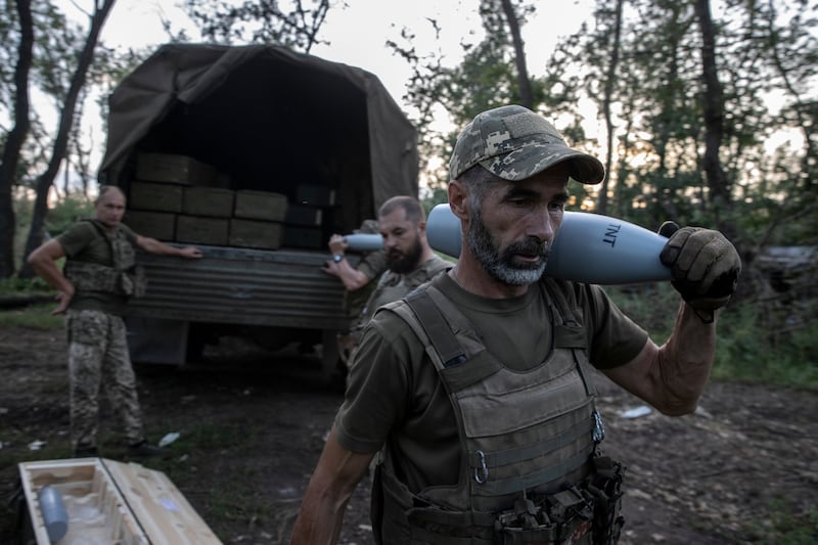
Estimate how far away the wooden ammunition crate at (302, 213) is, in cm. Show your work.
Edge pixels: (286, 213), (322, 217)
Actual size ≈ 37.2 cm
Size in pixels = √((322 − 286)² + (217 − 213)²) = 36 px
Focal length ≈ 620 px
Depth = focal length × actual size / size in pixels = 620 × 37.2 / 36 = 640.7 cm
